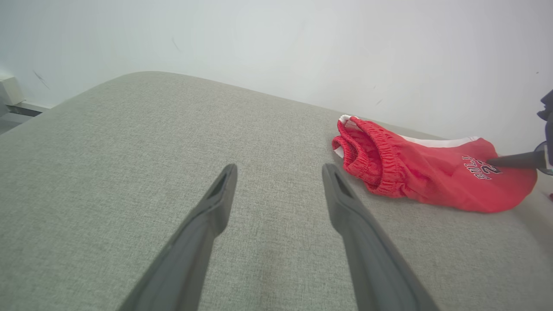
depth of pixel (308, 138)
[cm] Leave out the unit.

31.3

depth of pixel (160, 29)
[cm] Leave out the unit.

52.8

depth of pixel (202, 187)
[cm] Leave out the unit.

21.0

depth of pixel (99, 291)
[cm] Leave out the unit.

13.8

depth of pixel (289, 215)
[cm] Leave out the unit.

20.6

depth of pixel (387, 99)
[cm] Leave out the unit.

60.1

